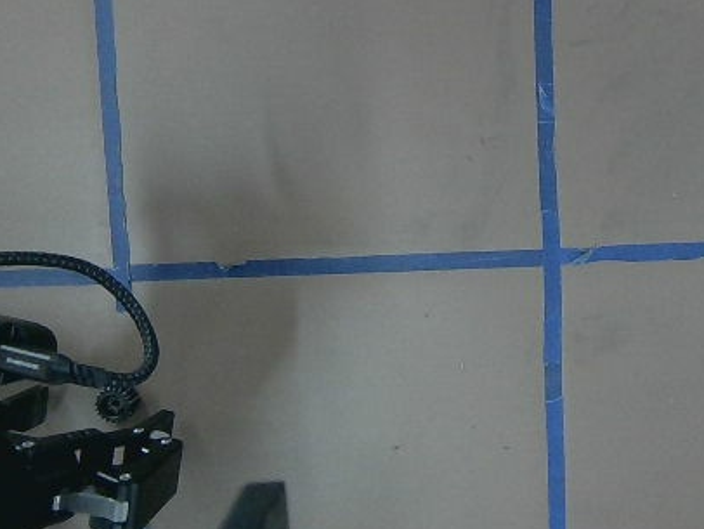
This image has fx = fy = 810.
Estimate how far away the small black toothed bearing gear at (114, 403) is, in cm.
47.1
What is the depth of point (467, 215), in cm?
46.0
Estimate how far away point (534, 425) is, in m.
0.47
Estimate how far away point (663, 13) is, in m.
0.45
